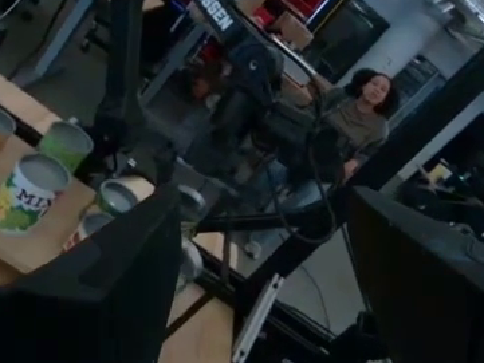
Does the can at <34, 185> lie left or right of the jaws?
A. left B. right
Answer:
A
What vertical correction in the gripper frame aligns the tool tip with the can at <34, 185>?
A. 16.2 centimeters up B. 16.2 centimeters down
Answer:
B
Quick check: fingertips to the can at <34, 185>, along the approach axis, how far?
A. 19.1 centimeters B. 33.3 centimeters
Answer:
B
